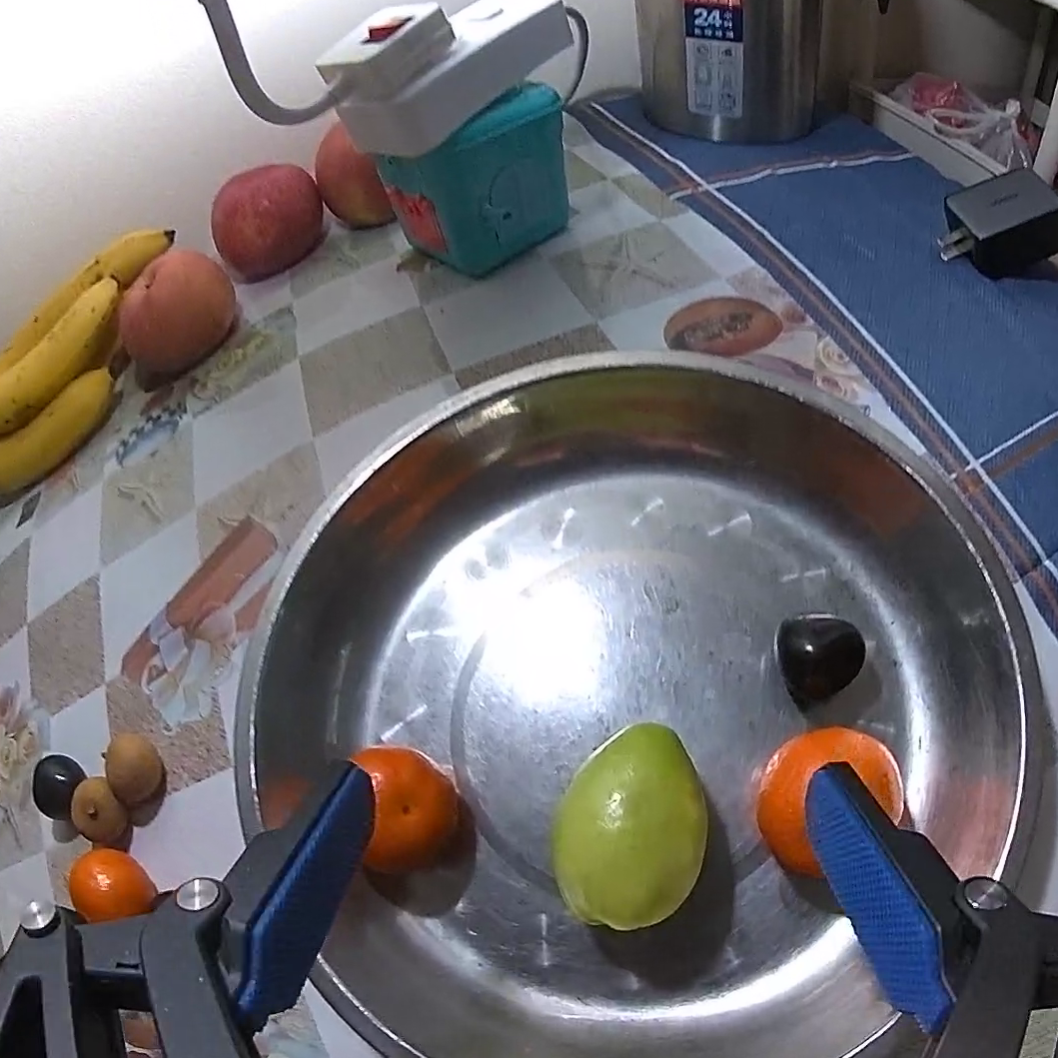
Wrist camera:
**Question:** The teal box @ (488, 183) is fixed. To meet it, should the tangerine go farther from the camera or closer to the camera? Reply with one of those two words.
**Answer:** farther

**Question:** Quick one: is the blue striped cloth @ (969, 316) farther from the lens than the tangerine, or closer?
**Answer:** farther

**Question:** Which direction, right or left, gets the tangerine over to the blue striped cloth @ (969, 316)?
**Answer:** right

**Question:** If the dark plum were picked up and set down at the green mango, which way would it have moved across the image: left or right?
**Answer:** left

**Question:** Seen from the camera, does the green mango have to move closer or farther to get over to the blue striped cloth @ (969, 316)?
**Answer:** farther

